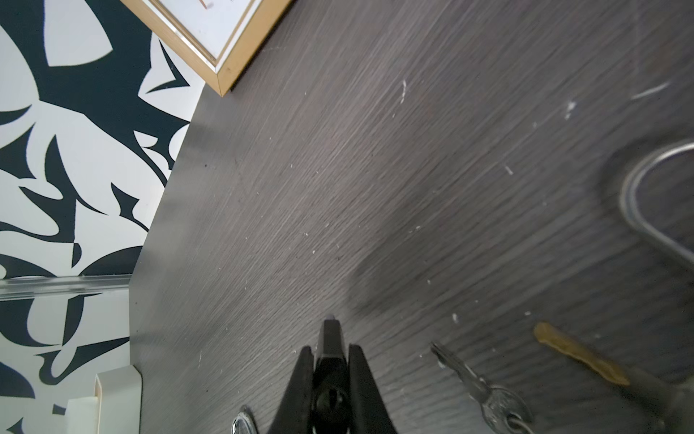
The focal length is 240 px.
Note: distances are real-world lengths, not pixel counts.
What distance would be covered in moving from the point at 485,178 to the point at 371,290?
78 millimetres

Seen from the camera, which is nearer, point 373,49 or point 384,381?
point 384,381

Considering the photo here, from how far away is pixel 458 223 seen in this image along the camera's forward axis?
0.111 meters

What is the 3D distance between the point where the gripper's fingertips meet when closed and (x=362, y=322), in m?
0.051

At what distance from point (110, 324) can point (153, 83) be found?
24.23 inches

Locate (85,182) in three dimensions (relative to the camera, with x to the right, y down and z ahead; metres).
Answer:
(-0.473, -0.069, 0.468)

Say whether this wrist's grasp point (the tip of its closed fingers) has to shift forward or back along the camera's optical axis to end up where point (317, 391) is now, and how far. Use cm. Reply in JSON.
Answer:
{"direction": "back", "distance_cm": 2.4}

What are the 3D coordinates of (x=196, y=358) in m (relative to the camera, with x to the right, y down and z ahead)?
(-0.170, 0.163, 0.306)

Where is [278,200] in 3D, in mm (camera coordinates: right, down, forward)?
(-45, -15, 210)

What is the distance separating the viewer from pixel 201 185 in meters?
0.343

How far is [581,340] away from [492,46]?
0.371 ft

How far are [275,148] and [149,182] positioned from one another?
1.471 ft

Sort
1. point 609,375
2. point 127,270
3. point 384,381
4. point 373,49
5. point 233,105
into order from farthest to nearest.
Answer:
point 127,270
point 233,105
point 373,49
point 384,381
point 609,375

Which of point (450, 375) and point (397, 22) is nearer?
point (450, 375)

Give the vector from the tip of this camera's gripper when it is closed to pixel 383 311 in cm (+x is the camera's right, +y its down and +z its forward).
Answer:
(2.9, -0.4, 3.8)

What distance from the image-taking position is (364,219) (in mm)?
146

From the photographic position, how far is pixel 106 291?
68.5 cm

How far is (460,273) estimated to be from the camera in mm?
108

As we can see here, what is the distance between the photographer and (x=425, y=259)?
11.9cm

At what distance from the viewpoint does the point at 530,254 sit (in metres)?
0.092

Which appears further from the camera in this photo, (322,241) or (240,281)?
(240,281)

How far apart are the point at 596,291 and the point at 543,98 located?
68 millimetres

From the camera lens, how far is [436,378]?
0.365 feet

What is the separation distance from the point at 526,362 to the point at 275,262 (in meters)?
0.167

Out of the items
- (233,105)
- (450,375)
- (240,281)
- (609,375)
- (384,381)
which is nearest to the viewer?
(609,375)

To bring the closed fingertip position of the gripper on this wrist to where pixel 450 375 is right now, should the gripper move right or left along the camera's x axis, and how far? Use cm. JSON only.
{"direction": "right", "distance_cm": 5.4}

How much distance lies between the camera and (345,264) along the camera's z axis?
0.154 meters
